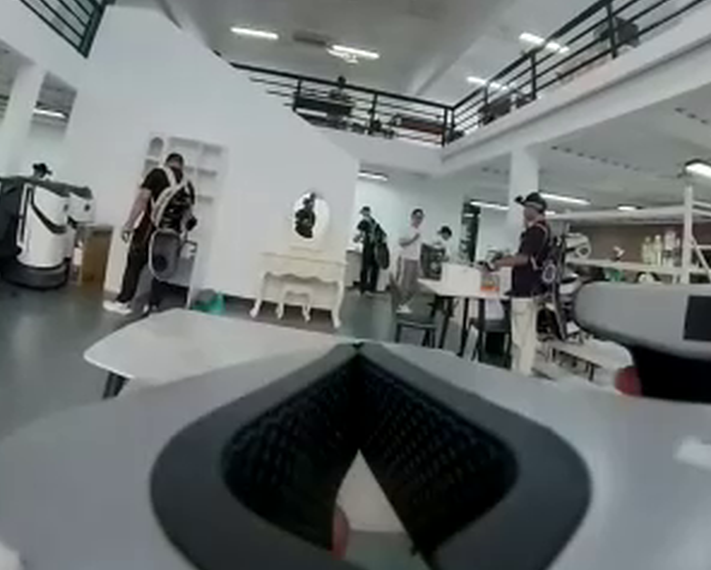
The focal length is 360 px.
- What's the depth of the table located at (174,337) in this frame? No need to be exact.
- 1.1 metres.
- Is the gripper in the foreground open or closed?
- The gripper appears to be closed, with its fingers meeting at the tips.
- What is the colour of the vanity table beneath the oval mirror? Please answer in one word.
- White
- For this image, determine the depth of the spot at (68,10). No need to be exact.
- 2.7 metres.
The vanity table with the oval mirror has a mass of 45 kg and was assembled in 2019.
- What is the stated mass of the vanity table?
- It is 45 kg.
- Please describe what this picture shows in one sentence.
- The picture shows a spacious indoor hall with white walls and an upper level with railings, where several people, some wearing equipment on their backs, stand among tables and other furniture, seen from behind a gripper in the foreground.
